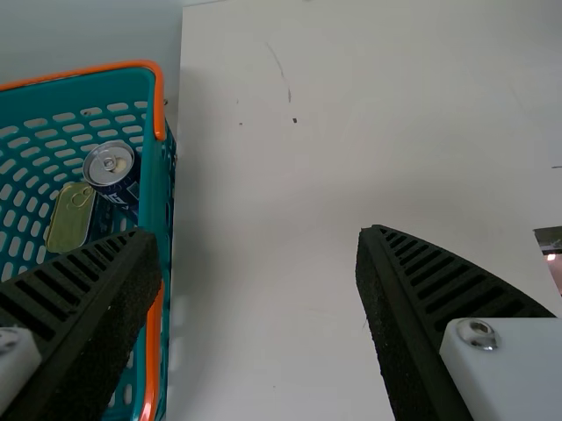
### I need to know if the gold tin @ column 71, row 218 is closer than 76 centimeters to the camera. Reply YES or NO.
YES.

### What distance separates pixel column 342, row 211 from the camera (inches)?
12.3 inches, roughly.

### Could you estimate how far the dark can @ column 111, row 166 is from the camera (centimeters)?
About 34.8 centimeters from the camera.

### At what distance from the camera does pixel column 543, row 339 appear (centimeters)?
The depth is 6.5 centimeters.

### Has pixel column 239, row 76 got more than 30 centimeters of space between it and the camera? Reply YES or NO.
YES.

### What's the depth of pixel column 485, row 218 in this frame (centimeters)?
29.7 centimeters.

